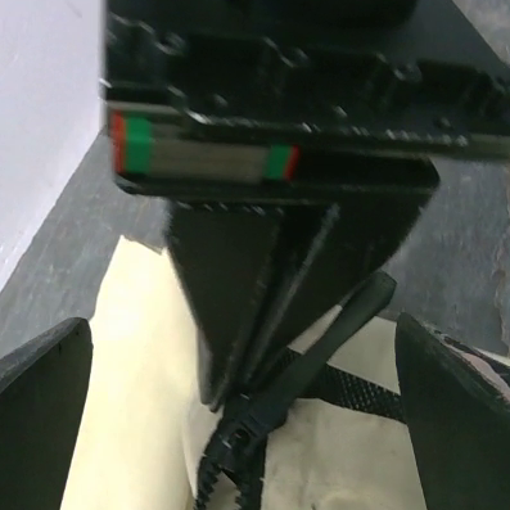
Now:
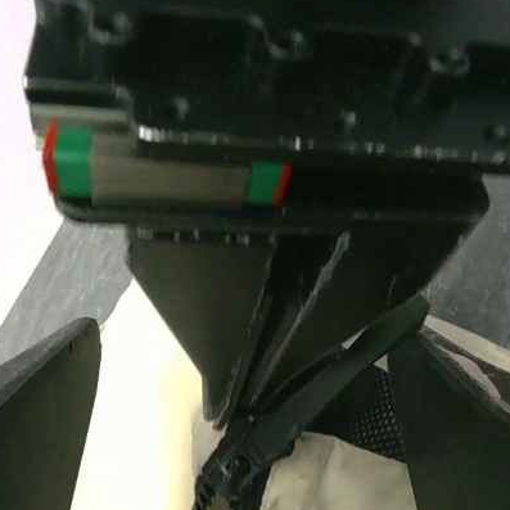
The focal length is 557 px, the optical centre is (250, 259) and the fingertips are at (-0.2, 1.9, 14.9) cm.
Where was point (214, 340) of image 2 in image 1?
[222, 312]
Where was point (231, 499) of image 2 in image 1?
[237, 468]
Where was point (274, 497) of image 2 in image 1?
[275, 463]
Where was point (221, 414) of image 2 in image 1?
[218, 394]
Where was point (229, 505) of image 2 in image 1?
[234, 481]
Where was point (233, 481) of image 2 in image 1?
[235, 453]
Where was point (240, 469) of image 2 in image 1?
[241, 441]
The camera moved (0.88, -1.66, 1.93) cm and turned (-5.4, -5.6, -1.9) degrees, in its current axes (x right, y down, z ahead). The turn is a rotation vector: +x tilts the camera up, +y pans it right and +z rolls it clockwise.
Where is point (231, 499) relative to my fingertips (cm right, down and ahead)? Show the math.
In image 1: (237, 468)
Lens distortion: small
Without the rotation = (237, 468) rotated by (5.4, 5.6, 1.9) degrees = (285, 411)
Shift in y = 411 - 499 = -88 px
Pixels from centre = 411 - 259 = 152 px
Depth = (focal length · move down - pixels from centre · move ahead) / shift = (557 · (-1.66) - 152 · 1.93) / (-88) = (-924.62 - 293.36) / (-88) = -1217.98 / (-88) = 13.8 cm
Right of the camera = (x - centre x) · depth / focal length = (231 - 250) · 13.8 / 557 = -0.5 cm
Down from the camera = (y - centre y) · depth / focal length = (499 - 259) · 13.8 / 557 = 5.9 cm
Offset = (right, down, depth) - fingertips = (-0.5, 5.9, 13.8) - (-0.2, 1.9, 14.9) = (-0.3, 4.0, -1.1) cm
Between the fingers? no
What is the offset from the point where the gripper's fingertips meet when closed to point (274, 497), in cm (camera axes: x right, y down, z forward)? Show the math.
In image 1: (275, 463)
Lens distortion: small
Without the rotation = (275, 463) rotated by (5.4, 5.6, 1.9) degrees = (323, 408)
Shift in y = 408 - 497 = -89 px
Pixels from centre = 408 - 259 = 149 px
Depth = (focal length · move down - pixels from centre · move ahead) / shift = (557 · (-1.66) - 149 · 1.93) / (-89) = (-924.62 - 287.57) / (-89) = -1212.19 / (-89) = 13.6 cm
Right of the camera = (x - centre x) · depth / focal length = (274 - 250) · 13.6 / 557 = 0.6 cm
Down from the camera = (y - centre y) · depth / focal length = (497 - 259) · 13.6 / 557 = 5.8 cm
Offset = (right, down, depth) - fingertips = (0.6, 5.8, 13.6) - (-0.2, 1.9, 14.9) = (0.8, 3.9, -1.3) cm
Between the fingers? maybe
